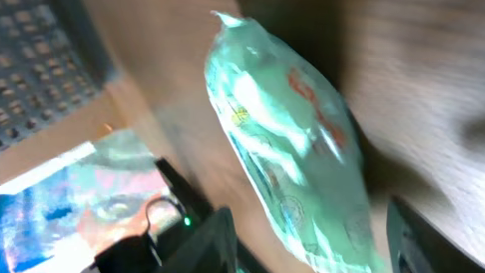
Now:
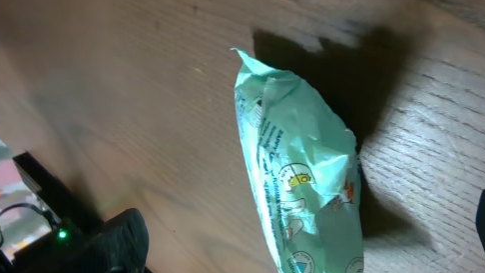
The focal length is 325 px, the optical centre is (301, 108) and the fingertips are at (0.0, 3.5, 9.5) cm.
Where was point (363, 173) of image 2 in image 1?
[357, 122]
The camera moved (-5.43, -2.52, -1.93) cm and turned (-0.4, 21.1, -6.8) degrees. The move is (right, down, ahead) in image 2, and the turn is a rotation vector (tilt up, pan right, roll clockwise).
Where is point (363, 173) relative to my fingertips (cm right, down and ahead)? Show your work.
In image 1: (357, 122)
Lens distortion: small
Without the rotation = (357, 122) rotated by (0.4, -21.1, 6.8) degrees = (234, 119)
Disparity in x = 234 − 363 = -129 px
Pixels from centre = 234 − 301 = -67 px
Depth = (focal length × move right − pixels from centre × move ahead) / disparity = (325 × (-5.43) − (-67) × (-1.93)) / (-129) = (-1764.75 − 129.31) / (-129) = -1894.06 / (-129) = 14.7 cm
Right of the camera = (x − centre x) × depth / focal length = (363 − 301) × 14.7 / 325 = 2.8 cm
Down from the camera = (y − centre y) × depth / focal length = (173 − 108) × 14.7 / 325 = 2.9 cm
From the fingertips = (right, down, depth) − fingertips = (2.8, 2.9, 14.7) − (0.0, 3.5, 9.5) = (2.8, -0.6, 5.2) cm
Would the fingertips close on that exact spot? no
